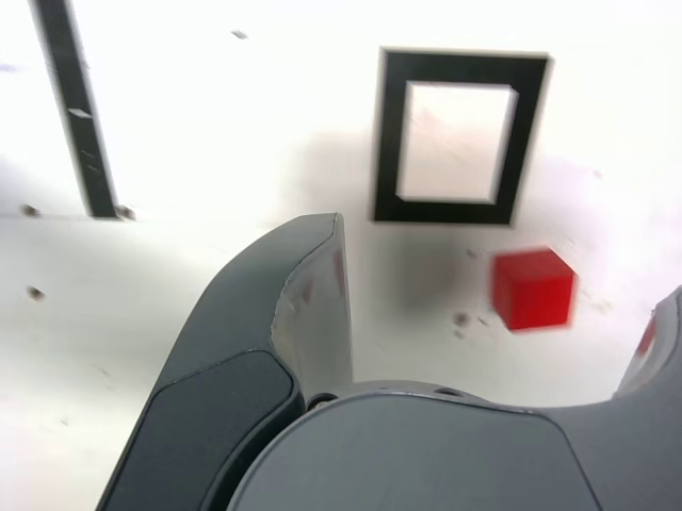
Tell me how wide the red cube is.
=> 6 centimetres
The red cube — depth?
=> 26 centimetres
